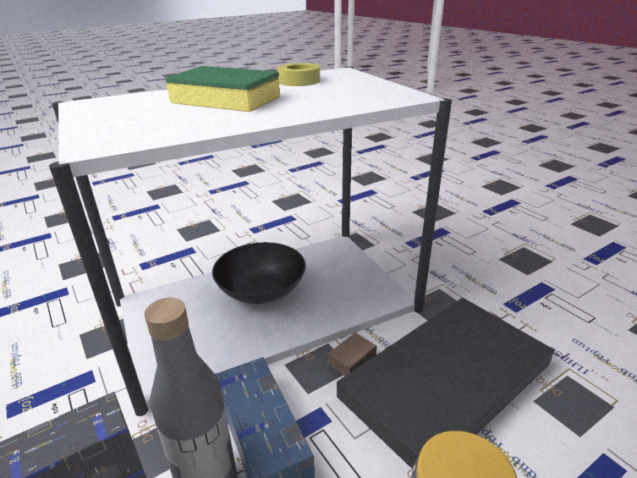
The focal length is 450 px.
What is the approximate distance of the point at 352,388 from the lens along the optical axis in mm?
526

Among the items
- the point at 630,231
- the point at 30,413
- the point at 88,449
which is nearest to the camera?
the point at 88,449

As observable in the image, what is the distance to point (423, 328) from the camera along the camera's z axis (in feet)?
2.004

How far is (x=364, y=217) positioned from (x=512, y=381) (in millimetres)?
475

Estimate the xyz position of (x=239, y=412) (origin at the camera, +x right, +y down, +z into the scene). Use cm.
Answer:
(-8.4, 18.6, 48.2)

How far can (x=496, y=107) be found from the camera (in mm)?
1612

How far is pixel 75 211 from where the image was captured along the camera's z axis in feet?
1.281

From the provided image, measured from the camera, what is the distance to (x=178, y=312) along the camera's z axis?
338 millimetres

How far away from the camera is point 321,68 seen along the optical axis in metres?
2.275

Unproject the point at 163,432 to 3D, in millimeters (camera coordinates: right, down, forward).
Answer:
(-130, 162, 376)

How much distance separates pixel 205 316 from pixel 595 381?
52.2 centimetres

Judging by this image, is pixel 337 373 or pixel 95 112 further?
pixel 337 373

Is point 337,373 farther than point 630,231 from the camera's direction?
No

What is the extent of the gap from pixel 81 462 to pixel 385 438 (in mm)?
309

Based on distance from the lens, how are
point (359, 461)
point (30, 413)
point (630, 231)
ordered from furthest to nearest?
1. point (630, 231)
2. point (30, 413)
3. point (359, 461)

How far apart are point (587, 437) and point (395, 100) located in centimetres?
43.4

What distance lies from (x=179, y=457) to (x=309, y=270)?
40.7 centimetres

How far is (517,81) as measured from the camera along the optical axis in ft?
6.388

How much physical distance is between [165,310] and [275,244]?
0.414 m

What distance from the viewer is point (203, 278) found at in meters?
0.741

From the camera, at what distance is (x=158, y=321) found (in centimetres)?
33.0

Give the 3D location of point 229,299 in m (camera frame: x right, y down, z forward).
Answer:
(-0.137, 0.093, 0.695)
